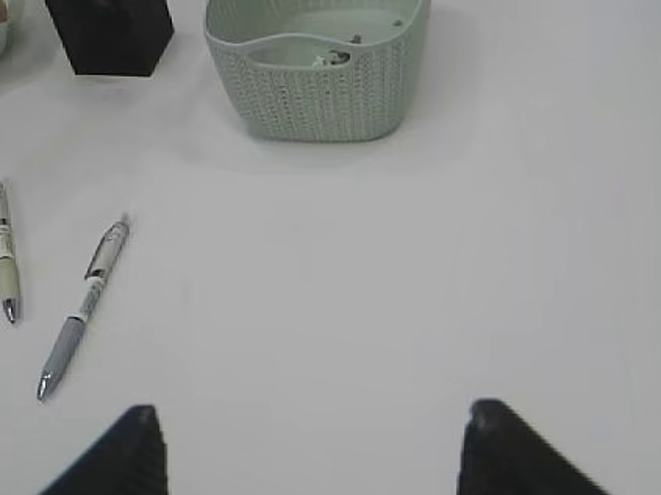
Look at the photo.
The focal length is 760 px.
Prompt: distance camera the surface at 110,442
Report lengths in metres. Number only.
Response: 0.101

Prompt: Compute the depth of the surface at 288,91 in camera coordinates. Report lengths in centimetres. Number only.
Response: 53.3

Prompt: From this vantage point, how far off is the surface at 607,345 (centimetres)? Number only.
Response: 43.3

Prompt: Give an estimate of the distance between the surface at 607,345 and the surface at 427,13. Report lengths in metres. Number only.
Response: 0.265

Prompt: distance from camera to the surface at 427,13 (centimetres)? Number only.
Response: 55.0

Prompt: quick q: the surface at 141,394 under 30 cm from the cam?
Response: no

